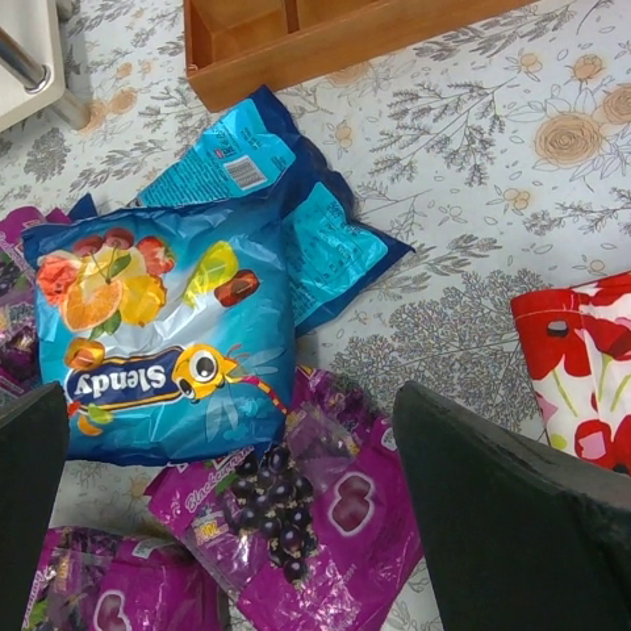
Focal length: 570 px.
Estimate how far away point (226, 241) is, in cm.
36.1
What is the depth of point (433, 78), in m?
0.431
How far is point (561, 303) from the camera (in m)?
0.312
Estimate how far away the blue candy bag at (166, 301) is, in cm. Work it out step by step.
Actual span ~ 16.4 cm
Opposite edges: (154, 208), (189, 460)
Span in the image = sqrt((189 - 154)**2 + (460 - 208)**2) = 254 px
Distance = focal length * actual span / span in the image = 570 * 16.4 / 254 = 36.8 cm
